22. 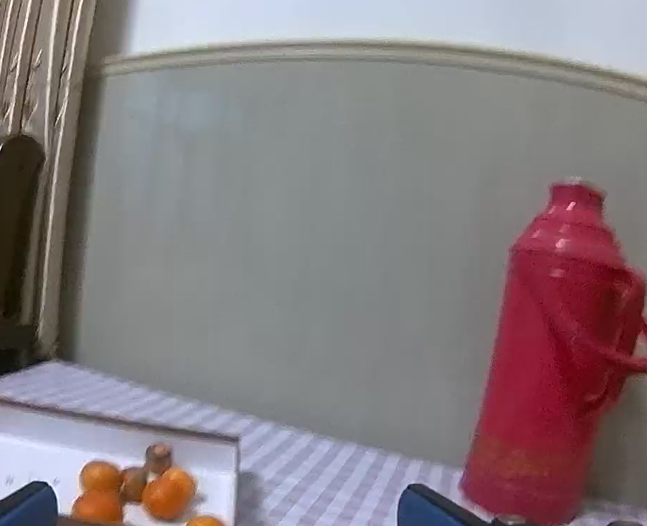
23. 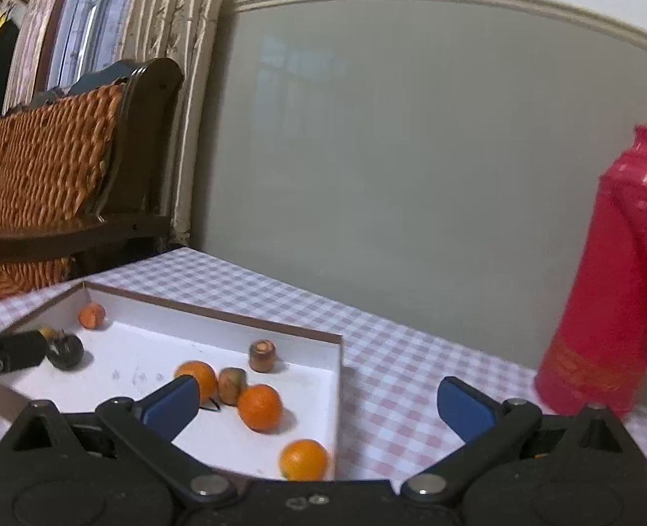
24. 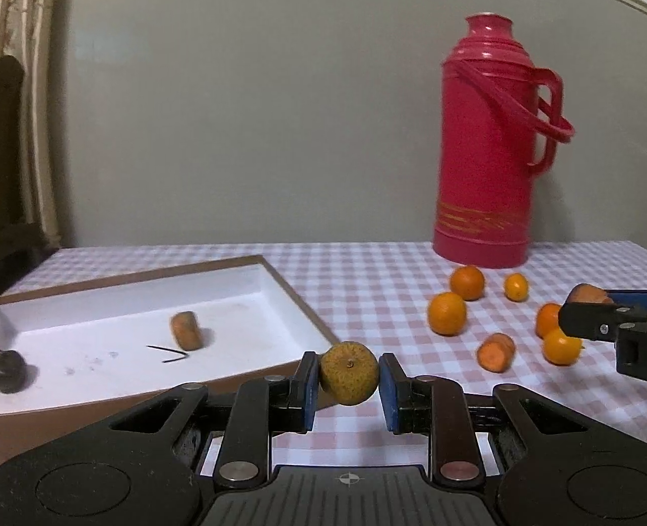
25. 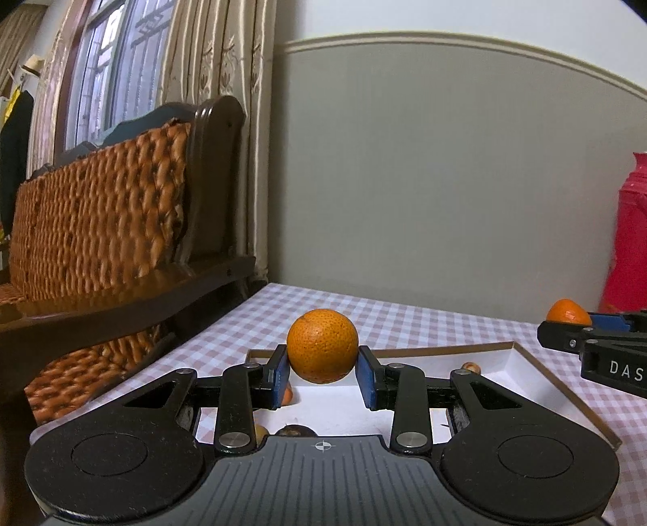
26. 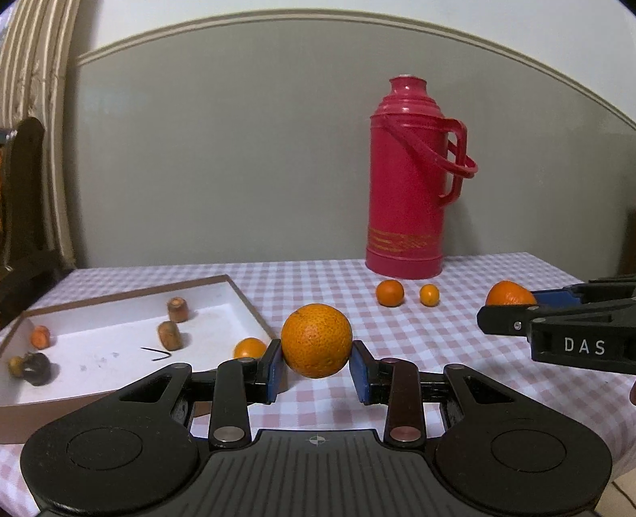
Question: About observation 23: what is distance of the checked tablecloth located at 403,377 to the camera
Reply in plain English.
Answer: The camera sees the checked tablecloth located at 403,377 at a depth of 41 centimetres.

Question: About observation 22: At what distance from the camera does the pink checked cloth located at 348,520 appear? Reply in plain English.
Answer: The range from the camera to the pink checked cloth located at 348,520 is 47 centimetres.

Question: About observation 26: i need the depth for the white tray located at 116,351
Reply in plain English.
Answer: Judging by eye, the white tray located at 116,351 is 29 centimetres from the camera.

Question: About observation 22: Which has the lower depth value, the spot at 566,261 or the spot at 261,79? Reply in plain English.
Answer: Between the spot at 566,261 and the spot at 261,79, the lens is nearest to the spot at 566,261.

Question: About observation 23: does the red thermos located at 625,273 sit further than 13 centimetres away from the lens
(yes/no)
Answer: yes

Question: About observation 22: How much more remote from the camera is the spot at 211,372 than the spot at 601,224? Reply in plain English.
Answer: From the viewpoint, the spot at 211,372 is farther than the spot at 601,224 by approximately 26 centimetres.

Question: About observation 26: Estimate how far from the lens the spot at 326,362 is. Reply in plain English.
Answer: The depth of the spot at 326,362 is 13 centimetres.

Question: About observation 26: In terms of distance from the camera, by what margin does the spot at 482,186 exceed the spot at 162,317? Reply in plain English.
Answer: Subtracting the depth of the spot at 162,317 from that of the spot at 482,186 gives 27 centimetres.

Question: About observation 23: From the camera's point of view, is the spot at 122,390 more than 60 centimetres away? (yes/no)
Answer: no

